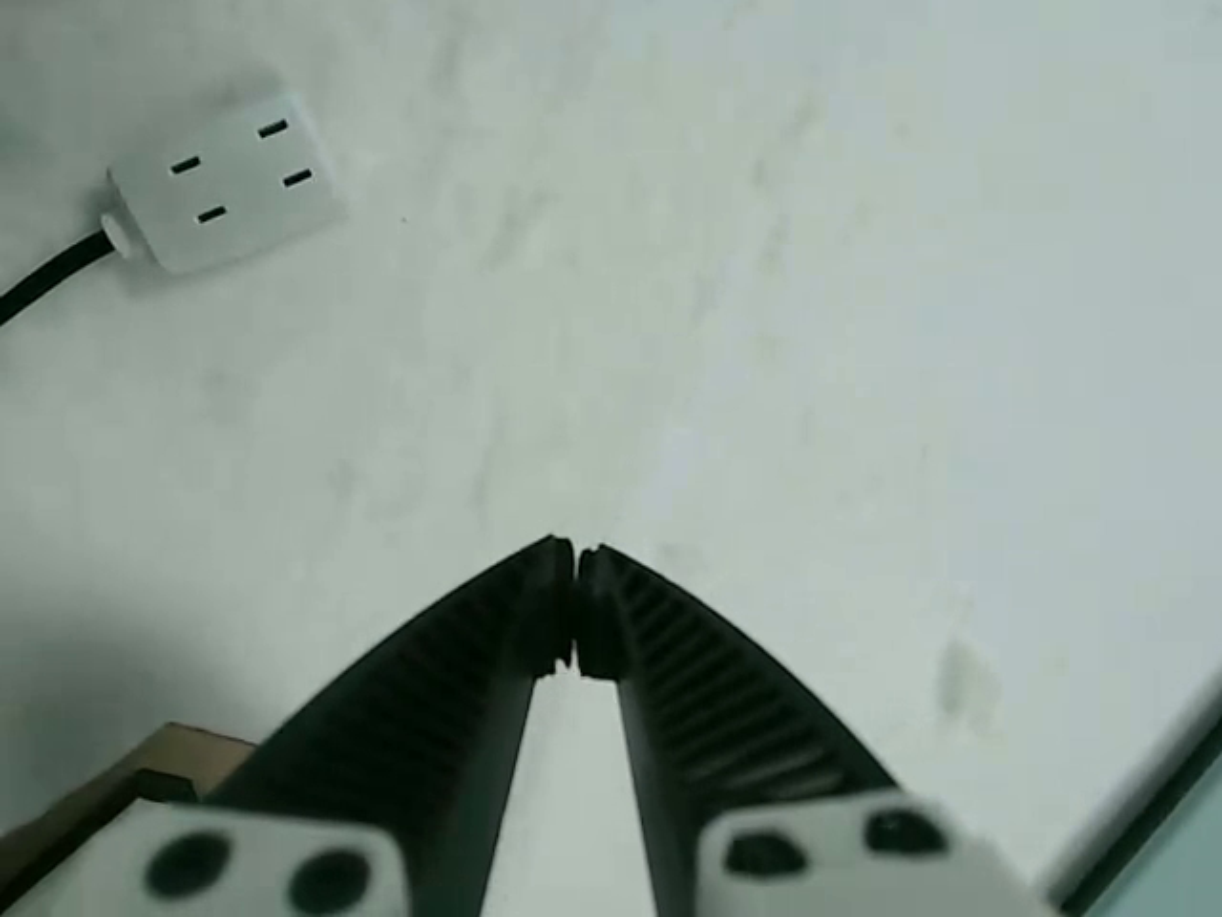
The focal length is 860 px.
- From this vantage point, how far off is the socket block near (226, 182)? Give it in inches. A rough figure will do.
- 8in
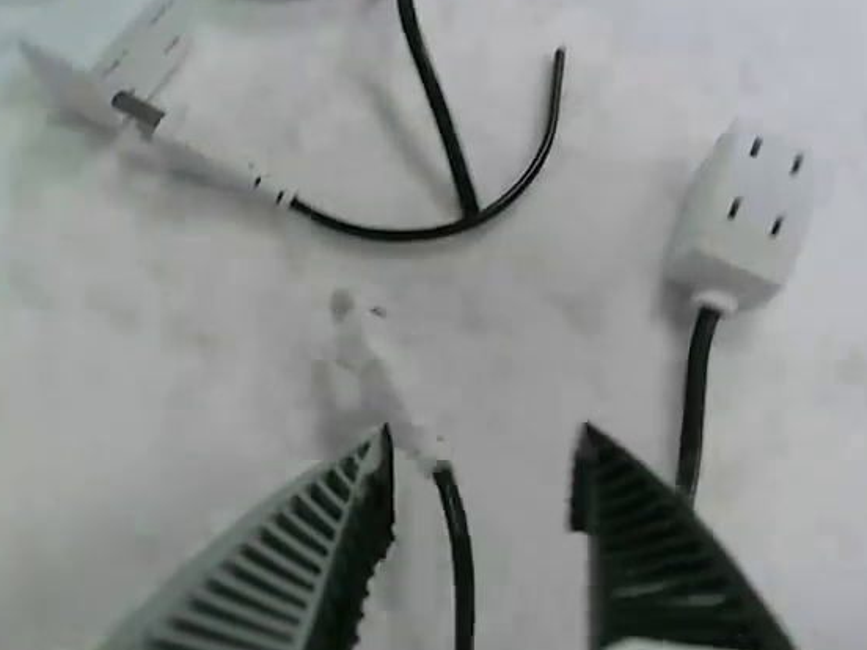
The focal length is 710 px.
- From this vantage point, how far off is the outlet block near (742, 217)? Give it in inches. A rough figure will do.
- 7in
